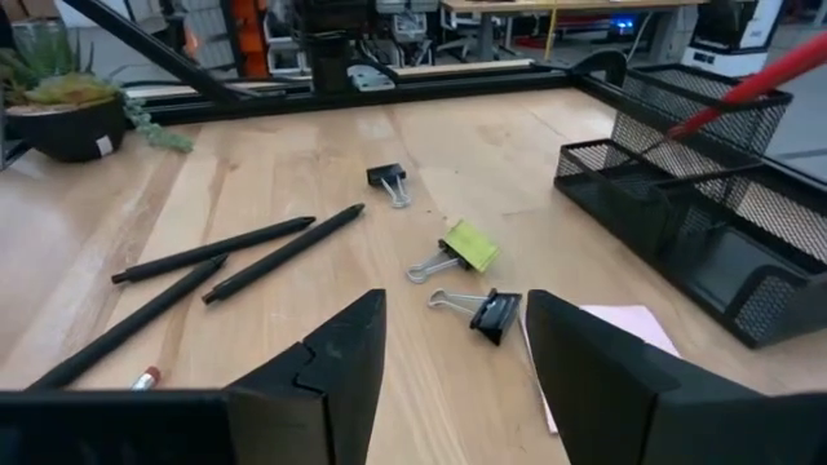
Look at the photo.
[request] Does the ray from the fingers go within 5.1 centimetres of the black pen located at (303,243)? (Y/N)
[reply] N.
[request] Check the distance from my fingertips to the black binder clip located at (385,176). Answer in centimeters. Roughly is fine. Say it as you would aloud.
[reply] Twenty-nine centimetres.
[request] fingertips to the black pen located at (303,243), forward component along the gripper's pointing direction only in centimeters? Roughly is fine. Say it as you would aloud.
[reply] Nineteen centimetres.
